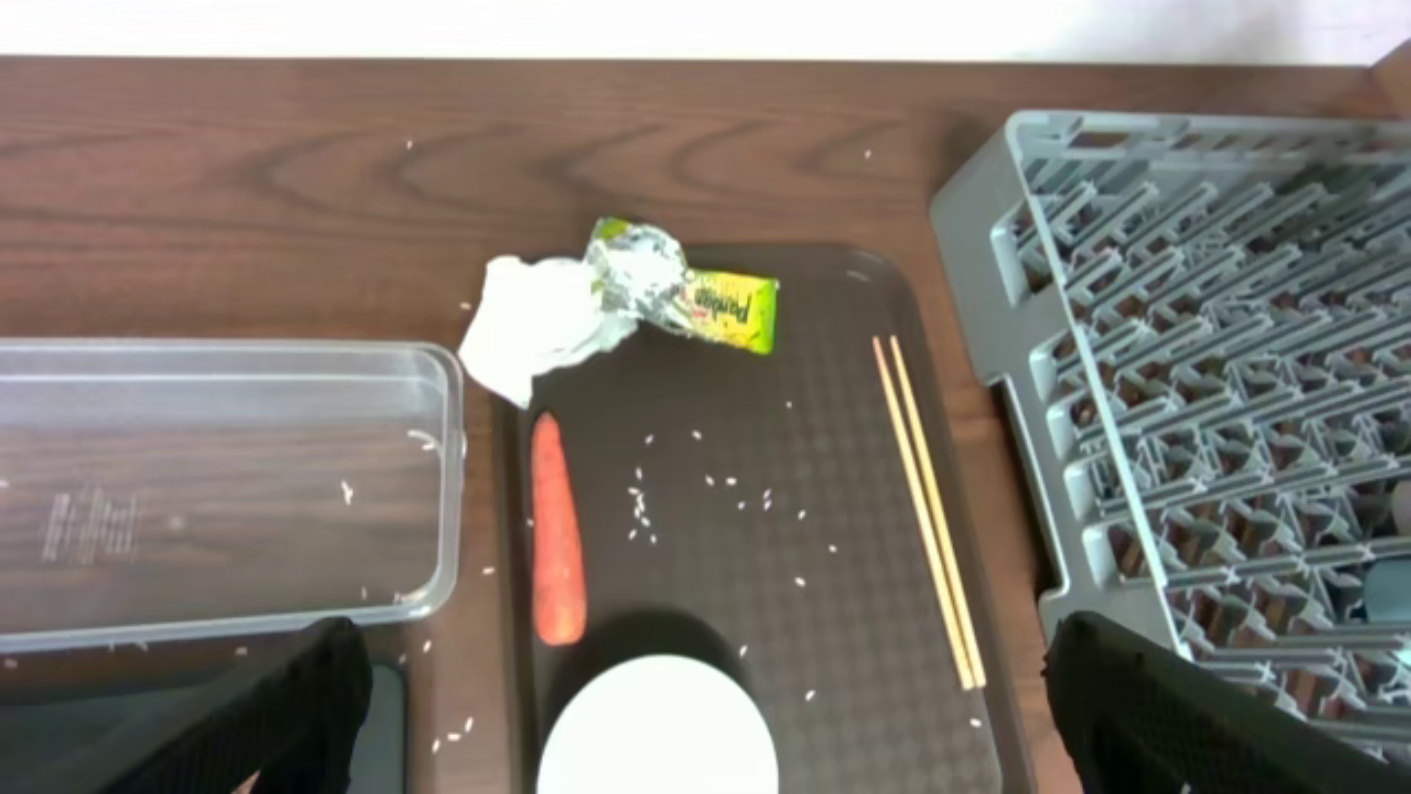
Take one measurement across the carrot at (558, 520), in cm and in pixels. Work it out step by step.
Actual size: about 12.9 cm
Edge pixels: (557, 422), (560, 644)
Size in pixels = sqrt((560 - 557)^2 + (644 - 422)^2) = 222 px
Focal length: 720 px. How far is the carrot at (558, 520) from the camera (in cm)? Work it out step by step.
Distance from the camera = focal length * actual size / size in pixels = 720 * 12.9 / 222 = 41.8 cm
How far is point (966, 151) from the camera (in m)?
0.607
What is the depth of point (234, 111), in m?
0.484
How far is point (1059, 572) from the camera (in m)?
0.462
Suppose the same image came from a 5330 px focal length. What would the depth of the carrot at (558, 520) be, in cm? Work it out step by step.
Distance from the camera = focal length * actual size / size in pixels = 5330 * 12.9 / 222 = 309.7 cm
